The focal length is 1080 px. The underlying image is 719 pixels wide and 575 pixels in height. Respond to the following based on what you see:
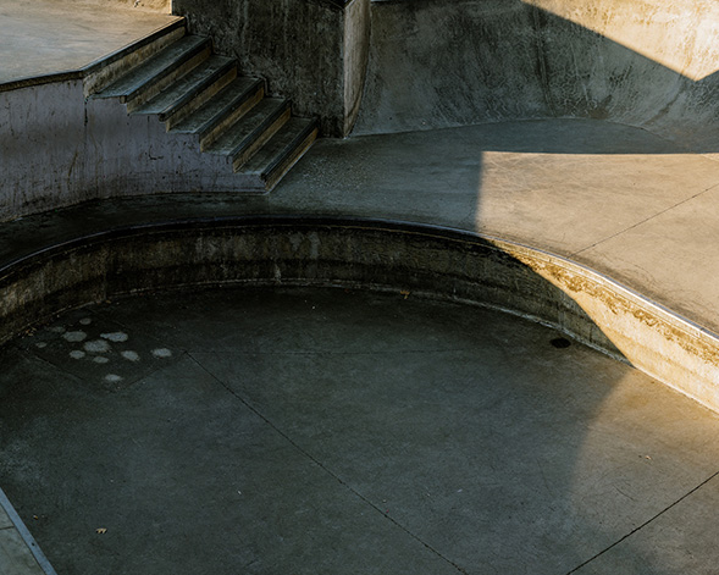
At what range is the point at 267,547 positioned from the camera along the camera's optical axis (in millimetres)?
5626

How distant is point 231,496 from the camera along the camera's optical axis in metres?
6.04

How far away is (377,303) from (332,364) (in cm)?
109

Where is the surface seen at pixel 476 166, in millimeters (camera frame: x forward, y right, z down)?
(9797, 1063, -1096)

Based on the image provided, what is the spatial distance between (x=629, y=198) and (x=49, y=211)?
4.75 m

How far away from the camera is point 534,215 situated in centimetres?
865

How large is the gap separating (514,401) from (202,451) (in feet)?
6.79

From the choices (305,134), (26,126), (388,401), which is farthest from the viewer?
(305,134)

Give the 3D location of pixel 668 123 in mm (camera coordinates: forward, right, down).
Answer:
(10836, 3097, -1640)

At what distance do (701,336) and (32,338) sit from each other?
457 cm

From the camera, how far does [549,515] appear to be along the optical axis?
19.4 ft

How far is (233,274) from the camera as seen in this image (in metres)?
8.69

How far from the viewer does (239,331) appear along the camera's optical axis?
793cm

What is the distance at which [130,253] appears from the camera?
27.4 feet

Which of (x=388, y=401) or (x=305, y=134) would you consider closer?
(x=388, y=401)

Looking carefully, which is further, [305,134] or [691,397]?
[305,134]

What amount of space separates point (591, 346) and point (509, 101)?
4.31 meters

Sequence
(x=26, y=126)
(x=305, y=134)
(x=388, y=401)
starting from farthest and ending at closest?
(x=305, y=134)
(x=26, y=126)
(x=388, y=401)

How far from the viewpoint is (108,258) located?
27.0 feet

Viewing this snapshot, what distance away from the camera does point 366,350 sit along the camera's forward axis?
770cm

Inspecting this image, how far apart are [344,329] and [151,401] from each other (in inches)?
66.1

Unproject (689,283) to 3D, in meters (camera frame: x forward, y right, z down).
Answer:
(7.46, 2.28, -0.02)

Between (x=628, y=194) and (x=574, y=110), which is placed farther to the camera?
(x=574, y=110)
